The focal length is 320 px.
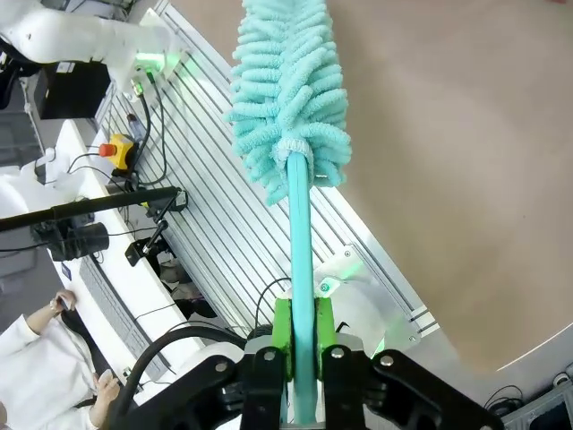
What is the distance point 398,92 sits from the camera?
0.38 m

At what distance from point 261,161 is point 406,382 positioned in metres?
0.12

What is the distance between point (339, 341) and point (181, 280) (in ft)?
2.55

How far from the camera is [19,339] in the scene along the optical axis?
2.872 ft

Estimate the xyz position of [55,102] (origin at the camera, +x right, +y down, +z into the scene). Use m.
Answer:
(-1.514, -0.784, 1.638)

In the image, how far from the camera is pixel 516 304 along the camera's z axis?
0.35 metres

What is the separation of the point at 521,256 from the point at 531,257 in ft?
0.05

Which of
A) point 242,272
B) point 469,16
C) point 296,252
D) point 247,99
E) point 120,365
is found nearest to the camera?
point 296,252

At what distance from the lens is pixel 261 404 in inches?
3.22

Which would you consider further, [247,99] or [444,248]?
[444,248]

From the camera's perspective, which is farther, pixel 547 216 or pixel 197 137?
pixel 197 137

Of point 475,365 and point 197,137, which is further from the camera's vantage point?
point 197,137

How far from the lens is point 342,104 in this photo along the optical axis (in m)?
0.16

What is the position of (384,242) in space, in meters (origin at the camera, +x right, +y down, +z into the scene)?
(0.135, 0.028, 0.428)

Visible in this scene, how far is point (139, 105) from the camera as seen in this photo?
77.6cm

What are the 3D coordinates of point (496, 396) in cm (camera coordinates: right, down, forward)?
(90.1, 74.5, 103.0)

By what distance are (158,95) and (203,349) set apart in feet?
2.07

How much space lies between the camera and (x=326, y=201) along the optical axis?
60.1 centimetres

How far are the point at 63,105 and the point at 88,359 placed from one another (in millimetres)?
1653

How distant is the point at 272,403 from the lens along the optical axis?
0.08 metres

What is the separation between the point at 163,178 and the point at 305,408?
0.78m

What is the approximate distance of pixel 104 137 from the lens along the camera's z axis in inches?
35.76

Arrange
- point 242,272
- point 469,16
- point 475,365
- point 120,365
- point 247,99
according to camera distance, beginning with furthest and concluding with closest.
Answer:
point 120,365 → point 242,272 → point 475,365 → point 469,16 → point 247,99
